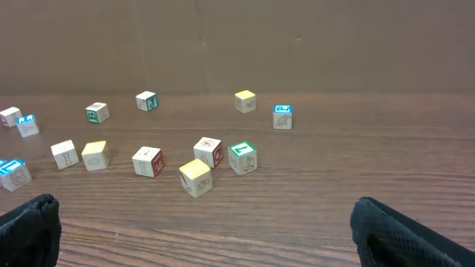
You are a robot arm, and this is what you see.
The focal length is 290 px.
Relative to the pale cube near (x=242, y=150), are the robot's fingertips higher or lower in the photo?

The robot's fingertips are lower in the photo.

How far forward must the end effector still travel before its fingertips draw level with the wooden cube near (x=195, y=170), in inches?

8.8 in from the fingertips.

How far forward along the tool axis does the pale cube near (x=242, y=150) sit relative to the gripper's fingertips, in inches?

10.1 in in the pointing direction.

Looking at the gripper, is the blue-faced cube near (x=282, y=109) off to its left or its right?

Right for the blue-faced cube near (x=282, y=109).

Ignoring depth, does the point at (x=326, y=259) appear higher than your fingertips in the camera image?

No.

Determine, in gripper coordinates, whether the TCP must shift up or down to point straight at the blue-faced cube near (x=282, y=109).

Go down.

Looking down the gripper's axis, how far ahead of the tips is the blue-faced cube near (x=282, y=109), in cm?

Looks like 36.2 cm.

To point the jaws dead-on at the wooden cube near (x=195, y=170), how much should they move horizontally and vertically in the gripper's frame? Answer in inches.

It's 0.9 in to the left and 6.1 in down in the gripper's frame.

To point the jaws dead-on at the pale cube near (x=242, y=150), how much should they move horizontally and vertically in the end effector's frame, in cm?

To line the gripper up with the pale cube near (x=242, y=150) in its own frame, it should move 3.8 cm to the right and 14.7 cm down.

